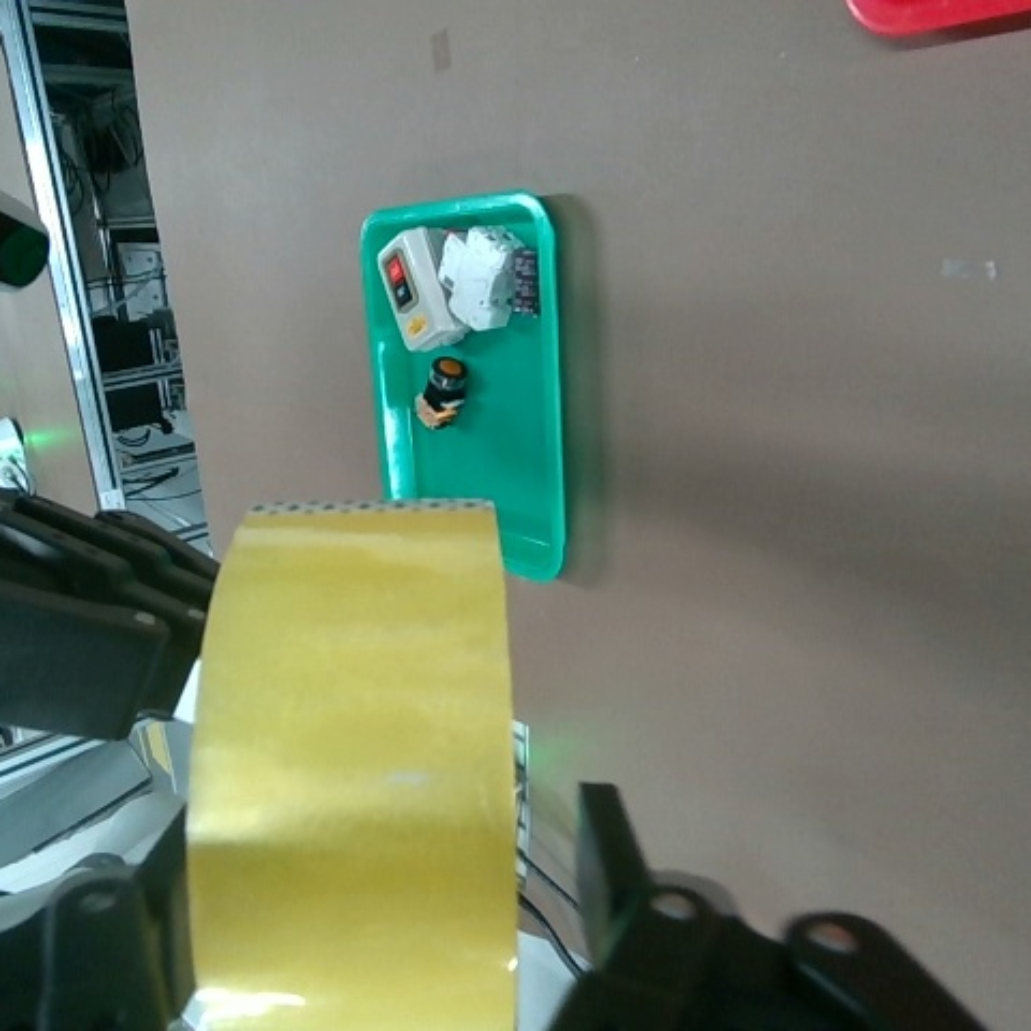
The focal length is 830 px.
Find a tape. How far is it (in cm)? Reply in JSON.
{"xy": [351, 817], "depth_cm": 11.7}
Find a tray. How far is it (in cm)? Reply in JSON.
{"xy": [499, 452], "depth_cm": 78.4}
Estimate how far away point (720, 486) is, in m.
0.620
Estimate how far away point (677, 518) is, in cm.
65.8
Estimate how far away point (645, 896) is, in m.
0.115
